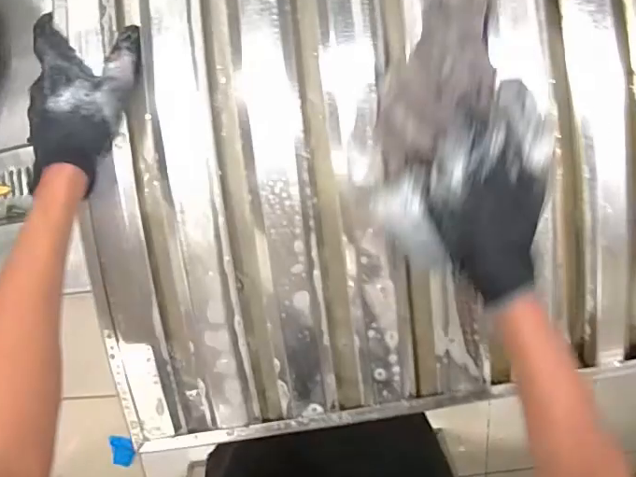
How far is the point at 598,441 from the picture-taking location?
1.183 ft

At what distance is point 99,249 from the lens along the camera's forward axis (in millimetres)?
481

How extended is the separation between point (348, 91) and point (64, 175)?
0.765 ft

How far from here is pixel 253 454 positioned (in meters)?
0.759

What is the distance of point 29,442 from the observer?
28.0 cm

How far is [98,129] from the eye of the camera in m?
0.428

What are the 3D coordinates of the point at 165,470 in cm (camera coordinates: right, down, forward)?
(-42.0, 60.1, 140.8)

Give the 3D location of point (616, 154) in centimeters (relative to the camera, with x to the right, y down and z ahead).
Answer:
(27.1, -8.8, 47.8)

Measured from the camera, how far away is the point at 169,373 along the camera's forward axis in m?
0.506

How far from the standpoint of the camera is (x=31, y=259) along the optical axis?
1.172ft

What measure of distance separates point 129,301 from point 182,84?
0.193 metres

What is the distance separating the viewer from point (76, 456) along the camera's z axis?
144.2 cm

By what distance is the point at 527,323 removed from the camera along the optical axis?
1.319 feet

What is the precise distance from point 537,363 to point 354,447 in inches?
15.73

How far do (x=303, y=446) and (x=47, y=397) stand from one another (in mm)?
484

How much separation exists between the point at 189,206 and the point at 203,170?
0.032 metres

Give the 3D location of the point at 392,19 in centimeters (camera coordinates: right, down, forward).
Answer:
(6.0, -19.3, 47.2)
